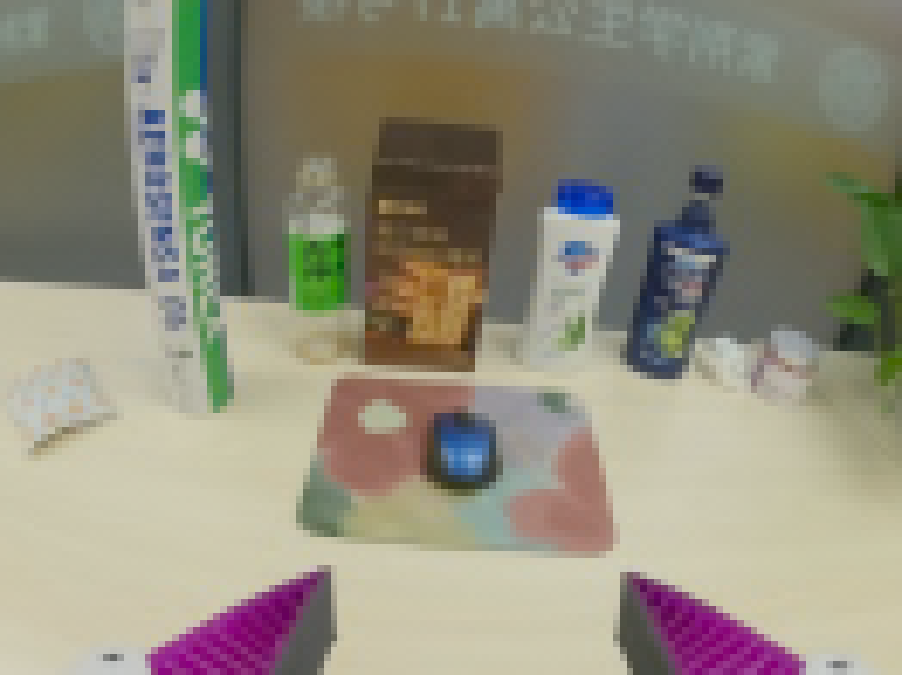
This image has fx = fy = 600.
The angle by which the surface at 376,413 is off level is 2 degrees.
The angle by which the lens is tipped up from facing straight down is 57 degrees.
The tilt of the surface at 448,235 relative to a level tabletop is 89 degrees.
